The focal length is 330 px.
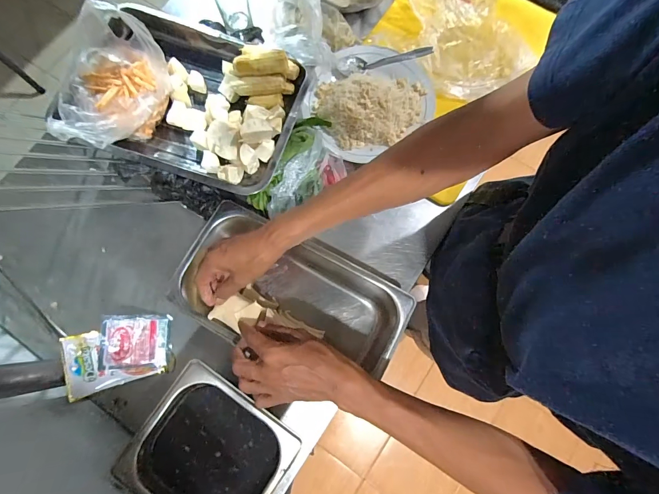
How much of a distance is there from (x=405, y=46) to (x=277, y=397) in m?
0.600

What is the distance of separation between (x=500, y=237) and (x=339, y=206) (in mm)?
197

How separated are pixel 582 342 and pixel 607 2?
0.239 metres

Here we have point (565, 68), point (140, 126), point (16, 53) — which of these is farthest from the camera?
point (16, 53)

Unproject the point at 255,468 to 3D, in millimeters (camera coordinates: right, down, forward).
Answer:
(-92, 275, 401)

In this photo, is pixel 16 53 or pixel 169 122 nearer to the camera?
pixel 169 122

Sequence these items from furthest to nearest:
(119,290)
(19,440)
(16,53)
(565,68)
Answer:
(16,53) → (119,290) → (19,440) → (565,68)

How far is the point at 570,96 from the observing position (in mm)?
245

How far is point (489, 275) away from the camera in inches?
15.82

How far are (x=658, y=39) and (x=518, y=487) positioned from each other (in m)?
0.349

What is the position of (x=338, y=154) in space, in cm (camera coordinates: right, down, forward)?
(1.5, -14.9, 54.6)

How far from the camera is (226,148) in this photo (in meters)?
0.488

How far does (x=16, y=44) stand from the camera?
5.259 feet

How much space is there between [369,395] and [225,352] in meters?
0.281

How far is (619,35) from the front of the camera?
0.713ft

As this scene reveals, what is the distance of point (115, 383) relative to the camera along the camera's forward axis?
1.489 feet

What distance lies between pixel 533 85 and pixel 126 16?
1.564 feet

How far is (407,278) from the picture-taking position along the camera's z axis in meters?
0.531

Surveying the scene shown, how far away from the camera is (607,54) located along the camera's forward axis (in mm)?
221

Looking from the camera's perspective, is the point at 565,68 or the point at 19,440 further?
the point at 19,440

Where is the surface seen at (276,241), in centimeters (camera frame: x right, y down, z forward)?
(-6.4, -0.6, 39.6)

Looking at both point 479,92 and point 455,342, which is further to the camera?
point 479,92

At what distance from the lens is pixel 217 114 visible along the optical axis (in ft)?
1.668
